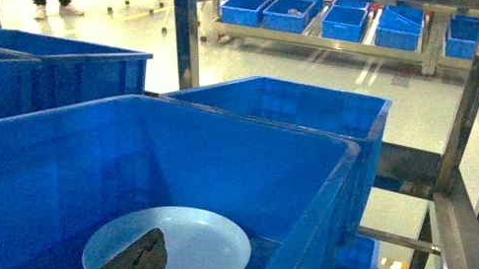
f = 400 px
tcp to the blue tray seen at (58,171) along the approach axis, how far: That'd be 29.9 centimeters.
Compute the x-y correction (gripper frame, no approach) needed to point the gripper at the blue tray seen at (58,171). The gripper should go 27.9 centimeters left and 17.0 centimeters down.
